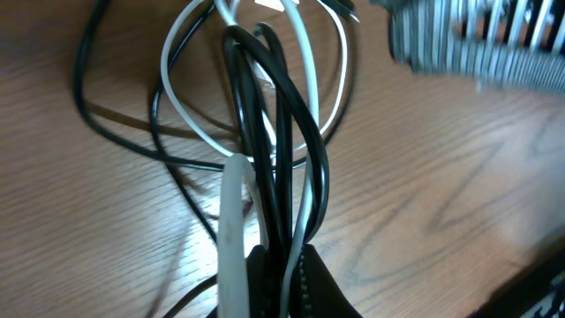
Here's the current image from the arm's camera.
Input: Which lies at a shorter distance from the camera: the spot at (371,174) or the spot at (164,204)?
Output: Comparing the spot at (371,174) with the spot at (164,204), the nearer to the camera is the spot at (164,204).
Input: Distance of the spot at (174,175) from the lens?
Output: The camera's distance to the spot at (174,175) comes out to 6.5in.
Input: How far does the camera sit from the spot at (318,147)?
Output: The depth at the spot at (318,147) is 3.3in.
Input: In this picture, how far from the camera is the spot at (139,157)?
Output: Relative to the camera, the spot at (139,157) sits at a depth of 6.1in.
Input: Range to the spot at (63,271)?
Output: The distance from the camera to the spot at (63,271) is 6.1in.
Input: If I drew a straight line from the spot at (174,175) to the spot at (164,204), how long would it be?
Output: The estimated distance from the spot at (164,204) to the spot at (174,175) is 0.7in.
